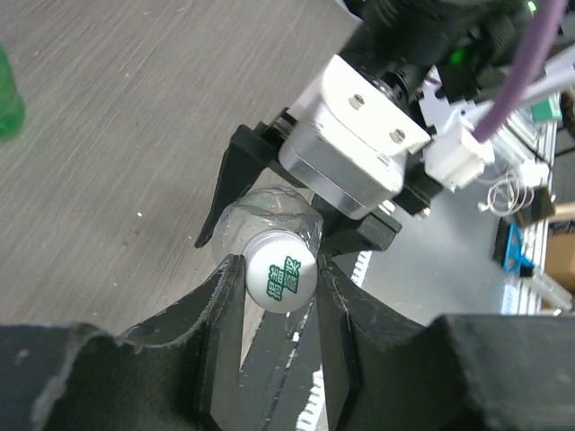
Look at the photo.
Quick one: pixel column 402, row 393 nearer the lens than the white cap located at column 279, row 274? yes
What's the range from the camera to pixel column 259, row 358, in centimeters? 43.3cm
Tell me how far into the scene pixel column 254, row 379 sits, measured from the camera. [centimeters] 42.6cm
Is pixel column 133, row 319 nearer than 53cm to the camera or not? yes
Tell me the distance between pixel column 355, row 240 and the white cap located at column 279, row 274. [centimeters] 6.7cm
